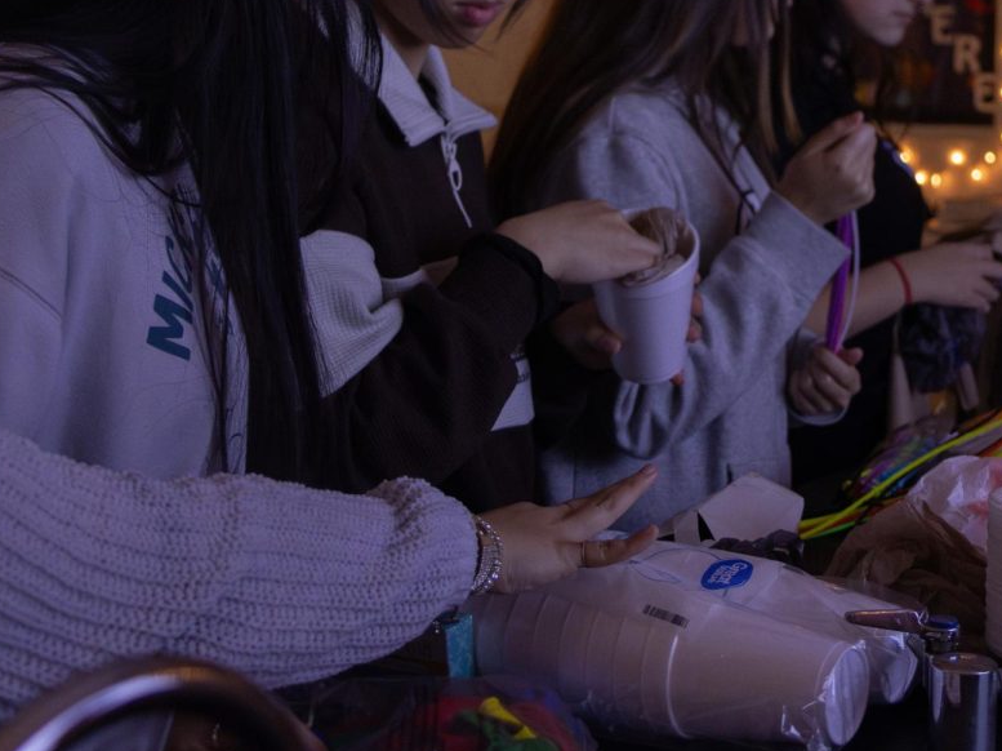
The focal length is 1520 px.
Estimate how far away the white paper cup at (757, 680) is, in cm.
87.5
